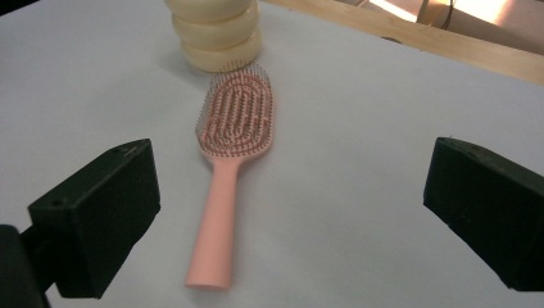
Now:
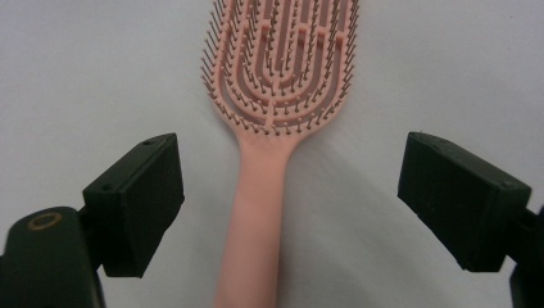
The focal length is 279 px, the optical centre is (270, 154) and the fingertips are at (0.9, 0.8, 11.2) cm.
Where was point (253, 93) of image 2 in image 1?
[221, 142]
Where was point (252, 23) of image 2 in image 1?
[221, 116]
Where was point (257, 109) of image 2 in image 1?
[223, 148]
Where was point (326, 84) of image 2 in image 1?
[259, 137]
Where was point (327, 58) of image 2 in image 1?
[259, 127]
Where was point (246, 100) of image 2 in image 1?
[218, 145]
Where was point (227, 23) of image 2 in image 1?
[209, 118]
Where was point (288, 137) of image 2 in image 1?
[238, 157]
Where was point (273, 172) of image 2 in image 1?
[230, 172]
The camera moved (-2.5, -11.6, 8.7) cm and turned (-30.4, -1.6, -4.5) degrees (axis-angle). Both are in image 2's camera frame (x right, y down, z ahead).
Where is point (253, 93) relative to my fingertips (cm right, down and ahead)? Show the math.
Match in image 1: (221, 142)
Lens distortion: small
With the camera's turn undone = (221, 142) rotated by (30.4, 1.6, 4.5) degrees = (228, -30)
Shift in y = -30 − 93 = -123 px
Pixels from centre = -30 − 154 = -184 px
Depth = (focal length × move down − pixels from centre × move ahead) / shift = (279 × (-11.6) − (-184) × 8.7) / (-123) = (-3236.4 − (-1600.8)) / (-123) = -1635.6 / (-123) = 13.3 cm
Right of the camera = (x − centre x) × depth / focal length = (253 − 270) × 13.3 / 279 = -0.8 cm
Down from the camera = (y − centre y) × depth / focal length = (93 − 154) × 13.3 / 279 = -2.9 cm
Offset = (right, down, depth) − fingertips = (-0.8, -2.9, 13.3) − (0.9, 0.8, 11.2) = (-1.7, -3.7, 2.1) cm
Between the fingers? no
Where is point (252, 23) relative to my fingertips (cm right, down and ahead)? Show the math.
Match in image 1: (221, 116)
Lens distortion: small
With the camera's turn undone = (221, 116) rotated by (30.4, 1.6, 4.5) degrees = (228, -69)
Shift in y = -69 − 23 = -92 px
Pixels from centre = -69 − 154 = -223 px
Depth = (focal length × move down − pixels from centre × move ahead) / shift = (279 × (-11.6) − (-223) × 8.7) / (-92) = (-3236.4 − (-1940.1)) / (-92) = -1296.3 / (-92) = 14.1 cm
Right of the camera = (x − centre x) × depth / focal length = (252 − 270) × 14.1 / 279 = -0.9 cm
Down from the camera = (y − centre y) × depth / focal length = (23 − 154) × 14.1 / 279 = -6.6 cm
Offset = (right, down, depth) − fingertips = (-0.9, -6.6, 14.1) − (0.9, 0.8, 11.2) = (-1.8, -7.4, 2.9) cm
Between the fingers? no
